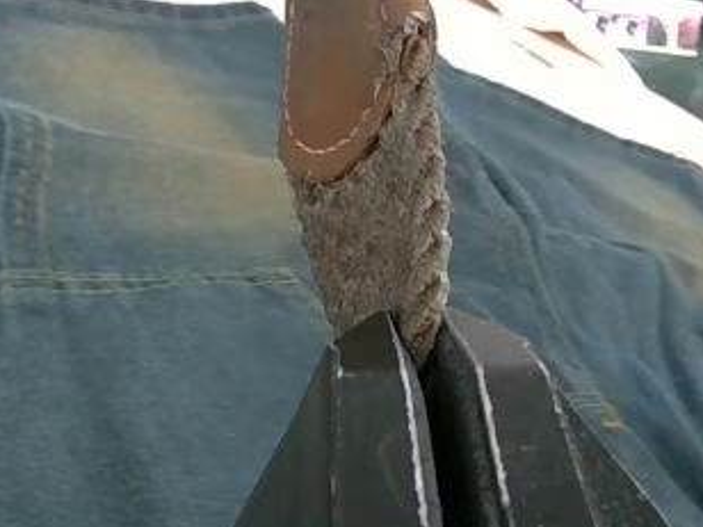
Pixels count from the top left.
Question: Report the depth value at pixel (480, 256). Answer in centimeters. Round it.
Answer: The depth is 34 centimeters.

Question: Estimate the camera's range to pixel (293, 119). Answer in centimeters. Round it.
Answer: About 12 centimeters from the camera.

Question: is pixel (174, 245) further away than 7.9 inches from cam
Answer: Yes

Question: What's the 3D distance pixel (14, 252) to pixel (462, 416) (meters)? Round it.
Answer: The distance is about 0.21 meters.

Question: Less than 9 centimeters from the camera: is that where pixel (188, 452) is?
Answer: No

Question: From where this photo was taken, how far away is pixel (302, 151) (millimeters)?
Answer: It's about 119 millimeters away.

